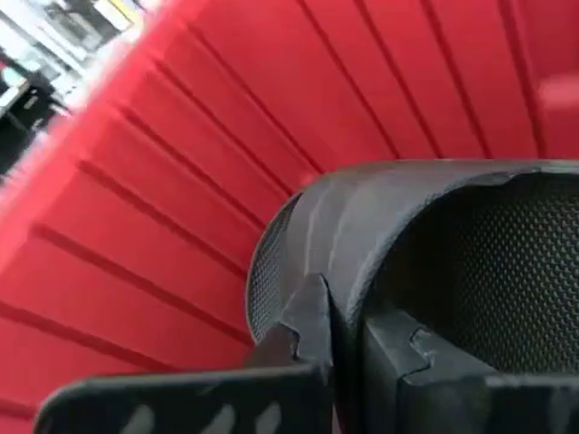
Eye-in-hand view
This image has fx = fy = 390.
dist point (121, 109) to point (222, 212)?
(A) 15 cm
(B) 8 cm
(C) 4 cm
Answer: B
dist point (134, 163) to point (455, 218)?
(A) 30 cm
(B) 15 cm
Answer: B
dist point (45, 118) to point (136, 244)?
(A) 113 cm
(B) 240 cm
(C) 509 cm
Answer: B
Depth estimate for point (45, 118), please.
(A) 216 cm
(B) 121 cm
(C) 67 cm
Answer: A
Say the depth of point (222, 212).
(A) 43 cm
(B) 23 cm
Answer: B
